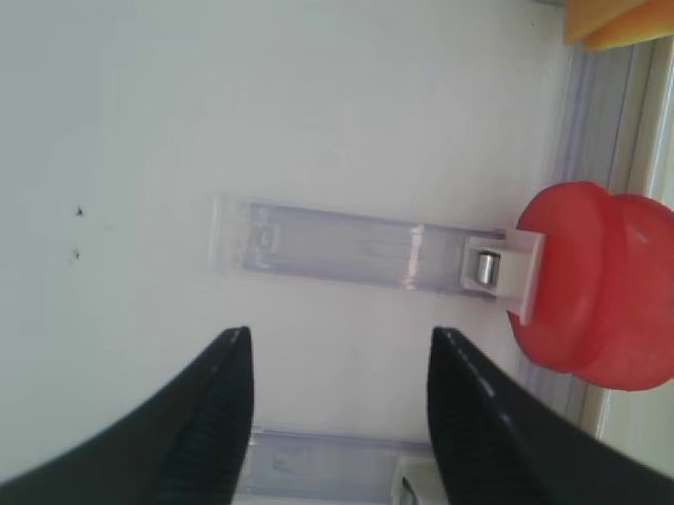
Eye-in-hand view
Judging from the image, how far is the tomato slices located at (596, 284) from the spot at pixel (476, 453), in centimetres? About 12.1cm
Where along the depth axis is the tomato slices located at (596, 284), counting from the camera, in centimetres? About 18.5cm
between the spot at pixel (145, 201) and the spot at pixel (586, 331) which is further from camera The spot at pixel (145, 201)
